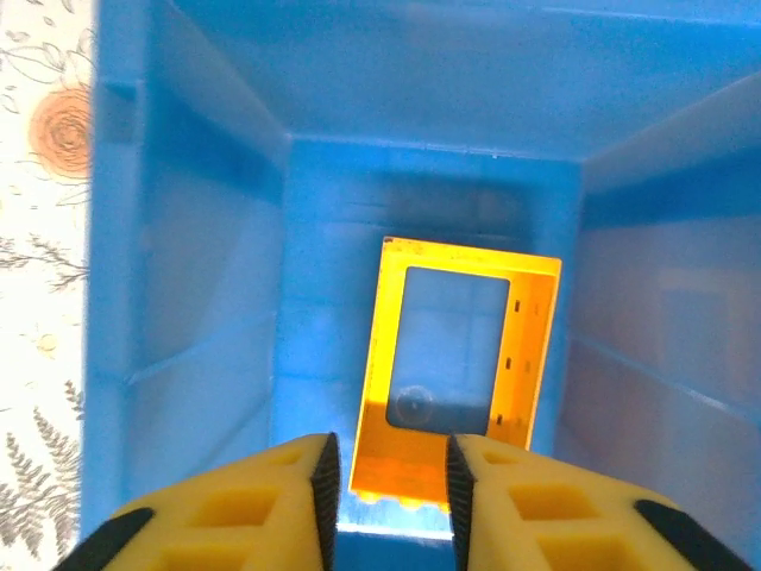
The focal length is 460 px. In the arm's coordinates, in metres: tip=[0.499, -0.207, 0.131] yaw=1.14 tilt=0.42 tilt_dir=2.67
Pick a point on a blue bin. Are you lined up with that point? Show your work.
Blue bin: at (190, 299)
Where the gripper would land: (387, 360)
Gap right in the image ≈ -0.053 m
Gap up in the image ≈ 0.032 m
Image right, in the arm's axes = (cos(yaw), sin(yaw)) = (cos(1.14), sin(1.14)) = (0.418, 0.909)
Image up, in the arm's axes = (-sin(yaw), cos(yaw)) = (-0.909, 0.418)
Move = gap right × image right + gap up × image up = -0.053 × (0.418, 0.909) + 0.032 × (-0.909, 0.418) = (-0.051, -0.035) m
Goal = tip + move = (0.499, -0.207) + (-0.051, -0.035) = (0.448, -0.242) m
Length of the move = √((-0.051)² + (-0.035)²) = 0.062 m
Lined up (within 0.02 m)? 0.062 ≥ 0.02, so no
